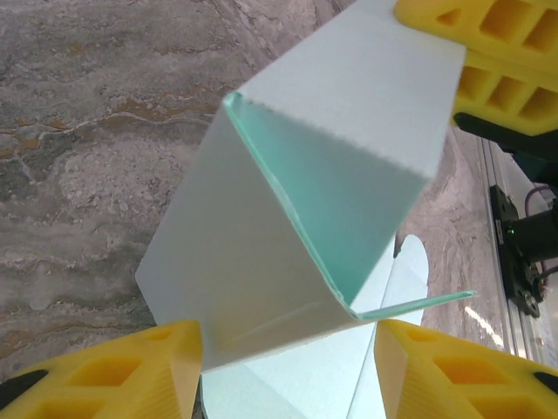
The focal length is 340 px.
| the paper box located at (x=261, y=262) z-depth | 7 centimeters |
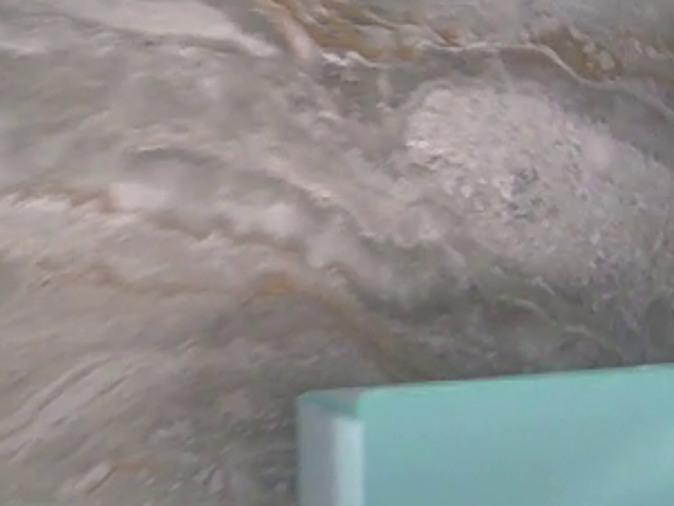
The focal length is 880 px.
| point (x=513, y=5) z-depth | 28 centimeters |
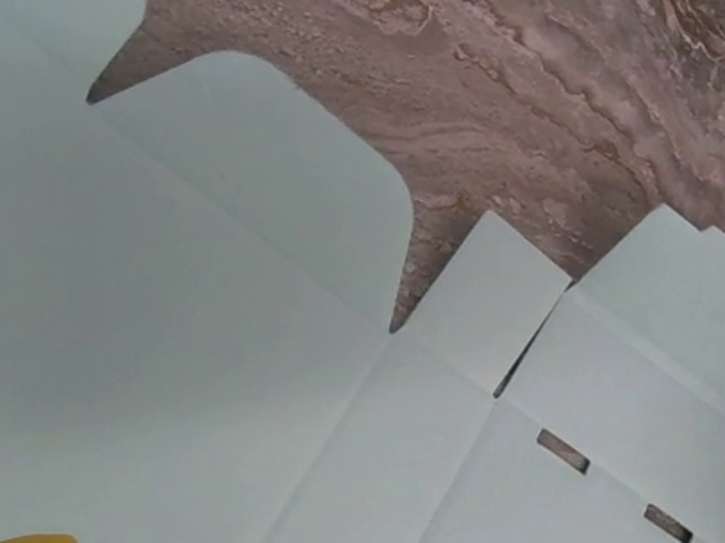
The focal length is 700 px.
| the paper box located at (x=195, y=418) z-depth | 19 centimeters |
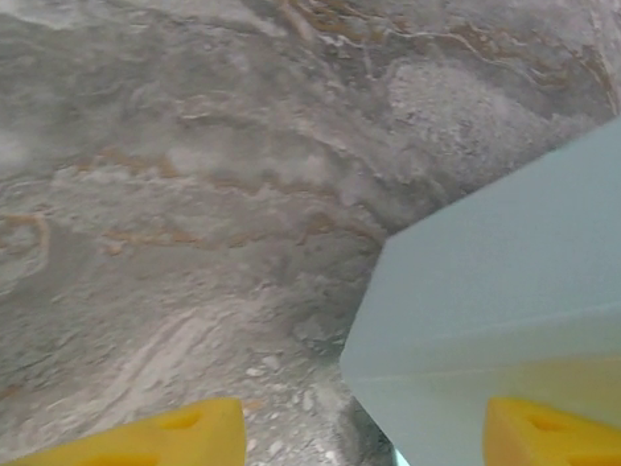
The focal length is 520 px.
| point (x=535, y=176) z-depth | 11 centimeters |
